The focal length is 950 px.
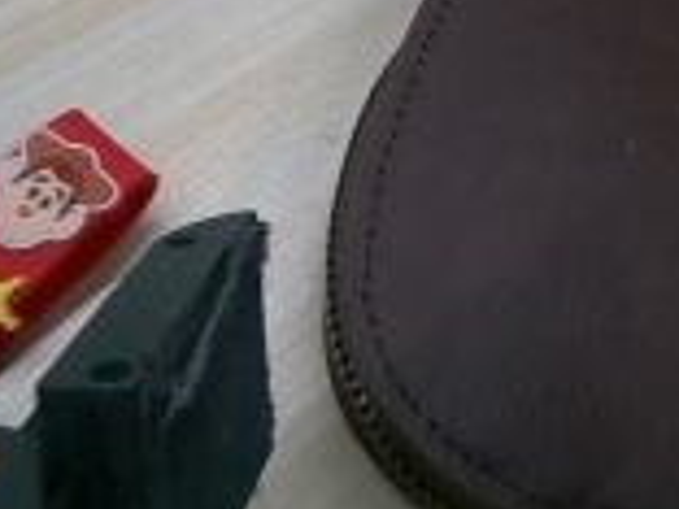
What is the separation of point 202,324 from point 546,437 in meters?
0.054

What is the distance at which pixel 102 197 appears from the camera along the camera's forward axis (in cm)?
13.7

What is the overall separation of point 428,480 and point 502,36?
0.067 metres

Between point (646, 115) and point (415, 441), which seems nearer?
point (415, 441)

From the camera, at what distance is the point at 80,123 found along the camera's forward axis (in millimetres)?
141

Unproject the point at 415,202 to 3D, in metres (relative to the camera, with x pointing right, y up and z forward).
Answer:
(0.011, 0.007, 0.129)

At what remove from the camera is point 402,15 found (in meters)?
0.173

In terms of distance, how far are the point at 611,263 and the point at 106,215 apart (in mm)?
71

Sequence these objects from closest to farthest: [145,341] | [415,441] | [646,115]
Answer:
[145,341]
[415,441]
[646,115]

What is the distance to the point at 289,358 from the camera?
0.475ft

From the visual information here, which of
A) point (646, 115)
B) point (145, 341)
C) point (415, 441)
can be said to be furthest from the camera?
point (646, 115)

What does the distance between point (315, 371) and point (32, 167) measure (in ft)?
0.163

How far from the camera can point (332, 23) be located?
0.559 ft

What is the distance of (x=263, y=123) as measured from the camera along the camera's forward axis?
160 mm

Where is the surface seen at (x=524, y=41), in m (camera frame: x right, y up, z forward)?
(0.029, 0.033, 0.141)

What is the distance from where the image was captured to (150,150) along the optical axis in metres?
0.155

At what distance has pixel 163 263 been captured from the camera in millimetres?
91

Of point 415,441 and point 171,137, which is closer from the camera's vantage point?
point 415,441

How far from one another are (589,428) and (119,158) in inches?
2.98

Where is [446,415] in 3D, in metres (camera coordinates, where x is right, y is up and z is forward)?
(0.014, -0.020, 0.118)

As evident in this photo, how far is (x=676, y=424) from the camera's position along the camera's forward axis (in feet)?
0.392

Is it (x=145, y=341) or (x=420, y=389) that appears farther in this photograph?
(x=420, y=389)
